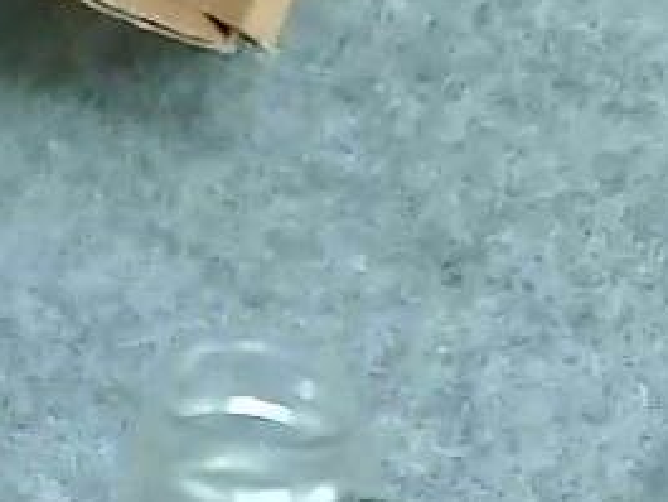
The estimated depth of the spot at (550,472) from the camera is 10 inches.
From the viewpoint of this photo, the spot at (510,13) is 9 inches away.
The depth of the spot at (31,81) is 8 inches.
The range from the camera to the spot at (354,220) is 9 inches.
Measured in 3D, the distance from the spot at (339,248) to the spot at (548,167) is 2 inches.
